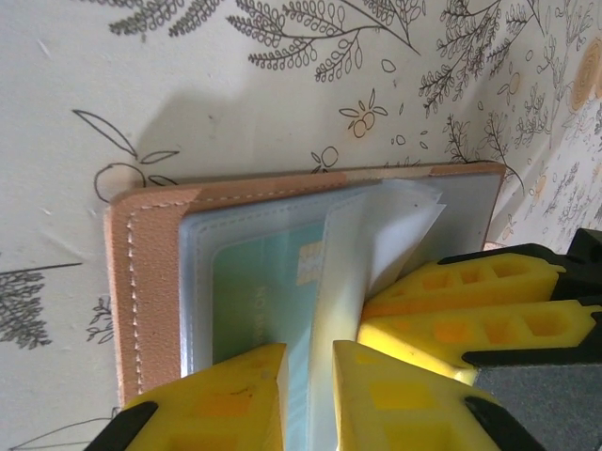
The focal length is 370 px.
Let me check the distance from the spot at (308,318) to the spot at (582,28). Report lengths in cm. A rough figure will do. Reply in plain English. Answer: I'd say 20 cm.
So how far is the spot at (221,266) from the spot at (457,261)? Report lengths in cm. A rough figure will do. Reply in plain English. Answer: I get 10 cm.
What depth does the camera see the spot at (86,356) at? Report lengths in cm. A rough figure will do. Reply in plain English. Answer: Around 7 cm.
